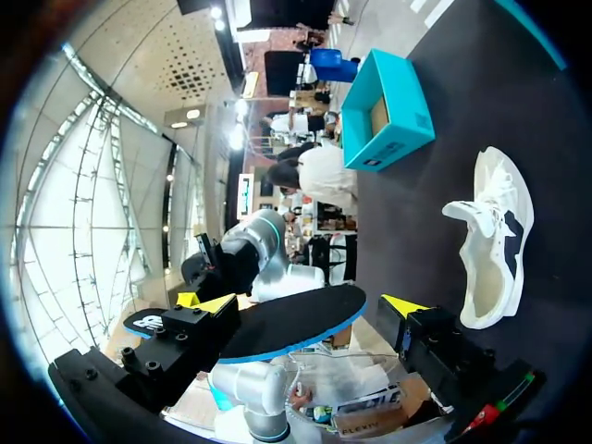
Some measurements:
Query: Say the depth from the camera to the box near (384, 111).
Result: 0.60 metres
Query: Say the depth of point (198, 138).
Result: 5.16 metres
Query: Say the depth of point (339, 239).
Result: 1.50 metres
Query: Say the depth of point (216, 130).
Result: 5.31 metres
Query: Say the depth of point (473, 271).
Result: 0.21 metres
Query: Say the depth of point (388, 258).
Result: 0.66 metres
